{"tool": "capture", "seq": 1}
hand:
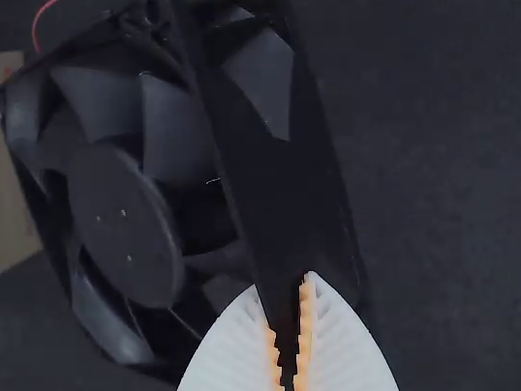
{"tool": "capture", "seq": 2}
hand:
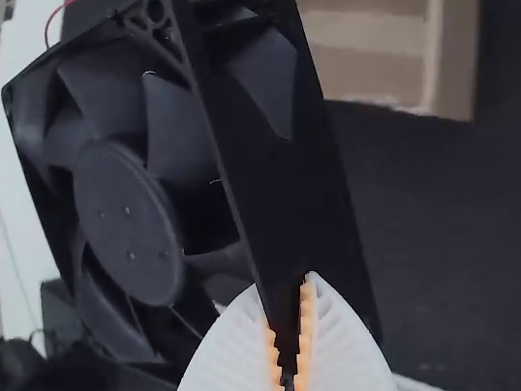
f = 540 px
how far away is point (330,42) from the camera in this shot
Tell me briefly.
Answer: The distance between the lens and point (330,42) is 39.4 cm.
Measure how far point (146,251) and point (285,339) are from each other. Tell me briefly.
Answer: The distance from point (146,251) to point (285,339) is 5.0 cm.
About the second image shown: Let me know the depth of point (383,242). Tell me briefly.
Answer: The camera depth at point (383,242) is 38.7 cm.
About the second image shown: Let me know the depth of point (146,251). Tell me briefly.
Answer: The depth of point (146,251) is 15.5 cm.
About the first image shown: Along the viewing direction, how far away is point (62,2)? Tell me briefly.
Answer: Along the camera's viewing axis, point (62,2) is 27.9 cm out.
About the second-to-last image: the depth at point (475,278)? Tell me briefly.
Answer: The picture puts point (475,278) at a depth of 25.6 cm.
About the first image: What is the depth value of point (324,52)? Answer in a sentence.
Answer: Relative to the camera, point (324,52) sits at a depth of 25.0 cm.
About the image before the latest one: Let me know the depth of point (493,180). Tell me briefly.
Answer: The camera is separated from point (493,180) by 24.3 cm.
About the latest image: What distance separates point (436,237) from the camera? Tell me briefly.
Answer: Point (436,237) lies at roughly 36.2 cm from the camera.
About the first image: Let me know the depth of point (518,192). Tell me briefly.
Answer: Along the camera's viewing axis, point (518,192) is 24.0 cm out.
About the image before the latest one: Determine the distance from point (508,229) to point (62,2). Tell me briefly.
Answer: distance from point (508,229) to point (62,2) is roughly 28.2 cm
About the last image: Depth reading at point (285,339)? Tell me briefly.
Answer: The distance between the lens and point (285,339) is 13.4 cm.
